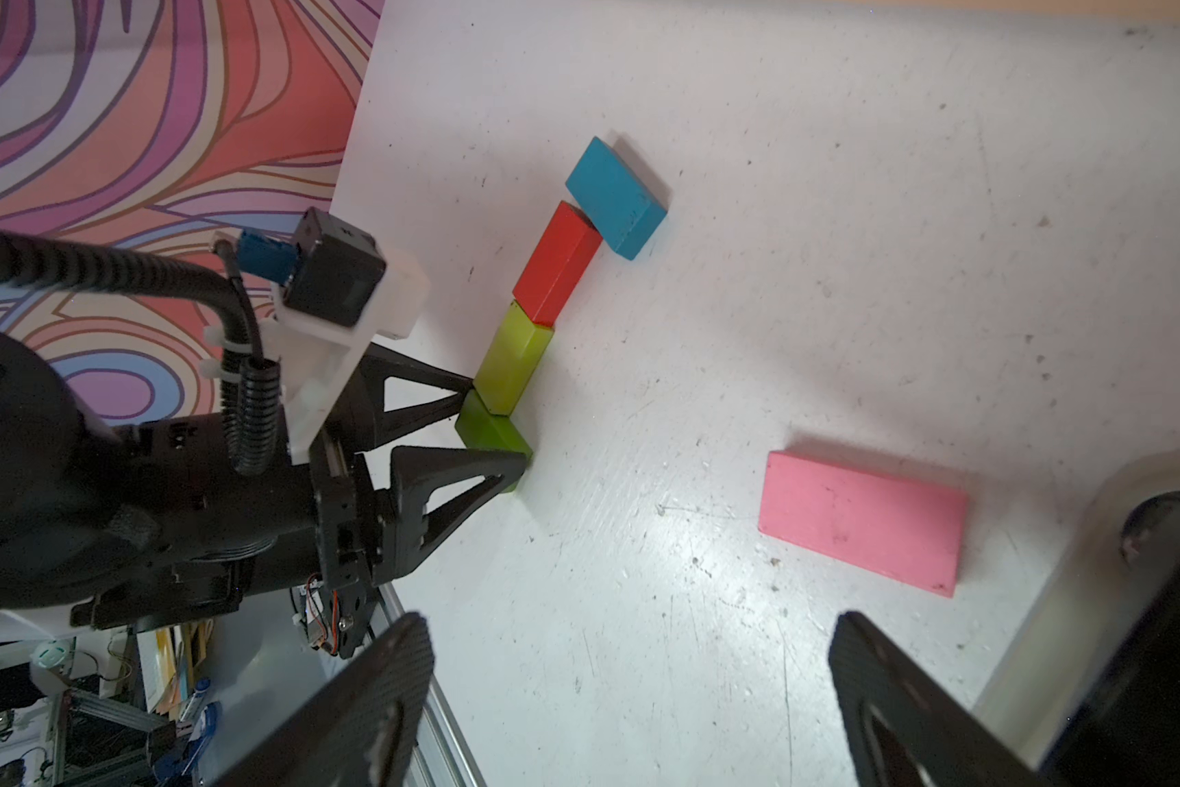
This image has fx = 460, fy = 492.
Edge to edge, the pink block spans 2.9 cm.
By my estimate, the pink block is 15.1 cm from the camera.
